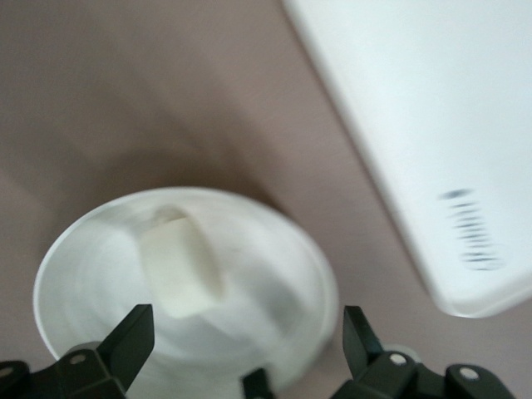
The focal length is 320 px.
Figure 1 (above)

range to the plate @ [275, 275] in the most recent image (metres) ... 0.24
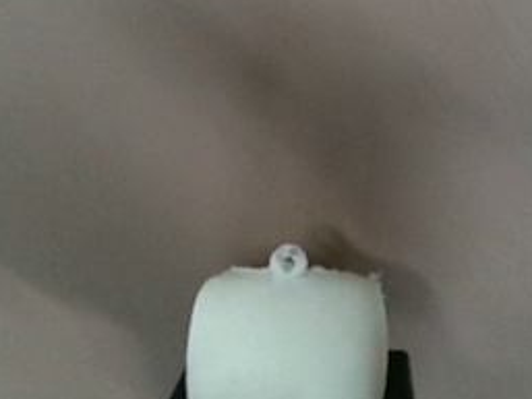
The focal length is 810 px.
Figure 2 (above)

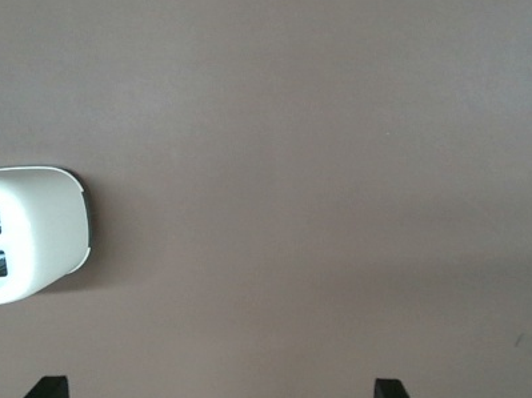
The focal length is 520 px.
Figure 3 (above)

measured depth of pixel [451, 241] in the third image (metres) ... 0.65
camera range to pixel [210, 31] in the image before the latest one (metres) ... 0.14
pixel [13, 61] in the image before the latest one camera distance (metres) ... 0.15
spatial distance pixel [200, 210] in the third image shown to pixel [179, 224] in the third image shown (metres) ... 0.03
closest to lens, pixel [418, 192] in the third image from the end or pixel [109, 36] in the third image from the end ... pixel [109, 36] in the third image from the end
